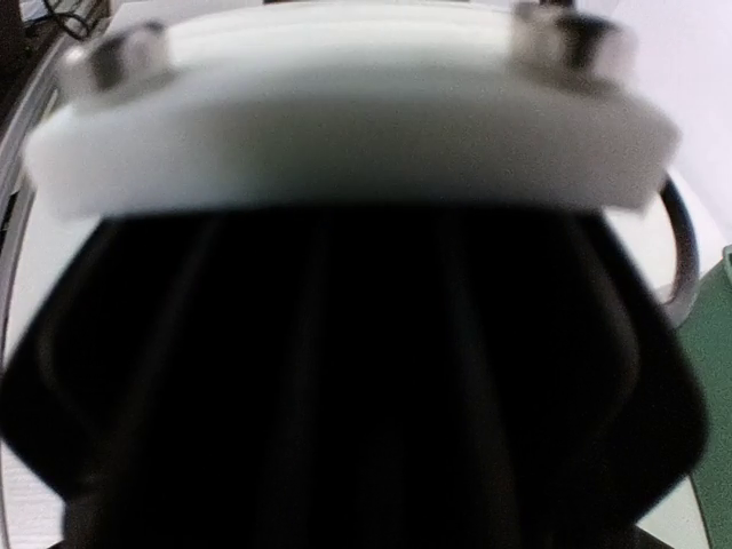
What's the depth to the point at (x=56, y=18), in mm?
229

